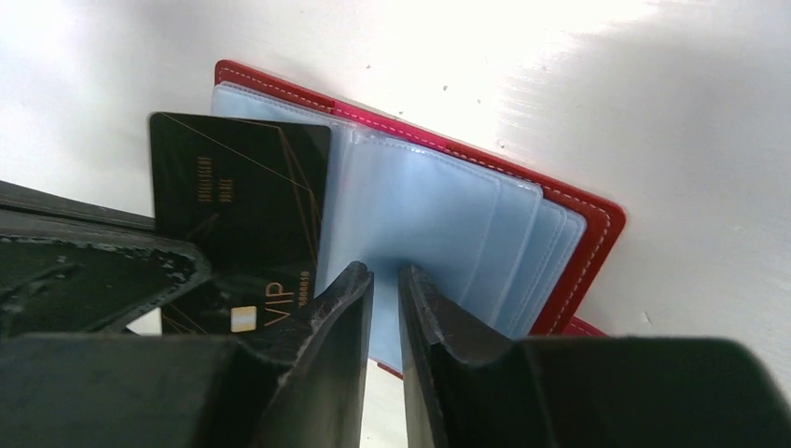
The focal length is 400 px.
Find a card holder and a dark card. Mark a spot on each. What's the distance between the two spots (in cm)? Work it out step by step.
Card holder: pixel (426, 210), depth ≈ 14.0 cm
Dark card: pixel (240, 168), depth ≈ 13.1 cm
Difference in the image plane ≈ 6.3 cm
Depth difference = 14.0 − 13.1 = 0.9 cm
Distance = √(difference in the image plane² + depth difference²) = √(6.3² + 0.9²) = 6.4 cm
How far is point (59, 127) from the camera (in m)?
0.231
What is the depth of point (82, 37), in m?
0.197
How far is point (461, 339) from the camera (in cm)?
7.7
